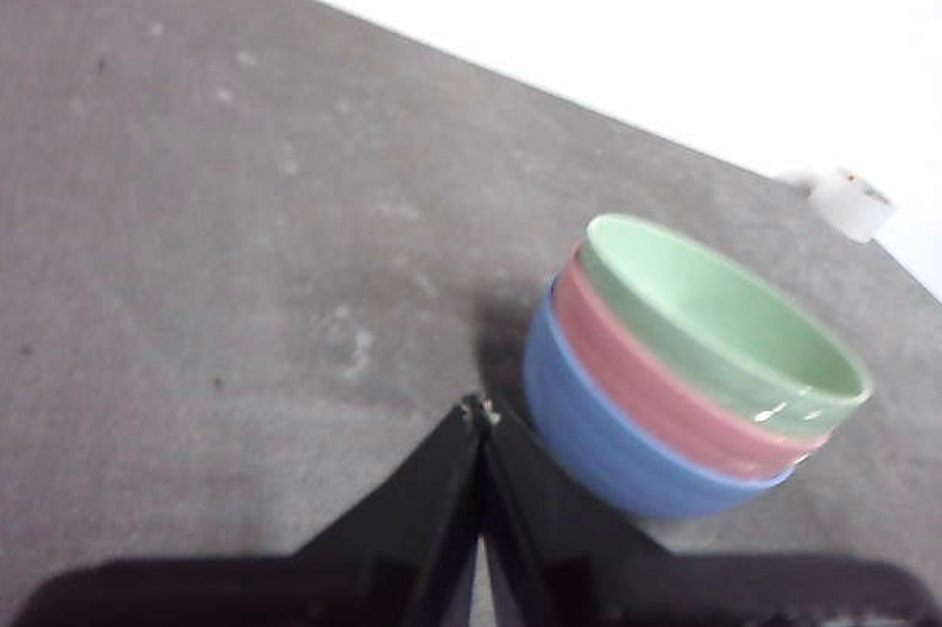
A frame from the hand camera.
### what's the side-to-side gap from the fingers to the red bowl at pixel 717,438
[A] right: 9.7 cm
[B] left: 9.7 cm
A

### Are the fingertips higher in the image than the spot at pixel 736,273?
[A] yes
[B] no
B

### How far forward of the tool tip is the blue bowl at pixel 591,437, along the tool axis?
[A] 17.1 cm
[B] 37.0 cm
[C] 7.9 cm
A

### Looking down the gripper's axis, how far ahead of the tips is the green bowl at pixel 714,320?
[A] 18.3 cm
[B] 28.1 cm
B

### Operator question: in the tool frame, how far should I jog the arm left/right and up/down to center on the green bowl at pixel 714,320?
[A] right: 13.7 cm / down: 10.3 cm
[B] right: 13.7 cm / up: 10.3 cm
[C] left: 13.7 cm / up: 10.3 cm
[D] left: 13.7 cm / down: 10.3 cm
A

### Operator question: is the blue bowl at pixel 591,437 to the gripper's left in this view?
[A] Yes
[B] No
B

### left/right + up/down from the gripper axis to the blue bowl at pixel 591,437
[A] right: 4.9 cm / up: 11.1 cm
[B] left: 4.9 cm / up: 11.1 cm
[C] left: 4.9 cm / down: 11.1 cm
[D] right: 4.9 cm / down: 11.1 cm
D

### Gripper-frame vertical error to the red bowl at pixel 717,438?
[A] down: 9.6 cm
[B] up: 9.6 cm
A

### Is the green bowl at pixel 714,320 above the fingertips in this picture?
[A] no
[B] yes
B

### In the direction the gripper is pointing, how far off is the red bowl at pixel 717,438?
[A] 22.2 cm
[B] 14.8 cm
B

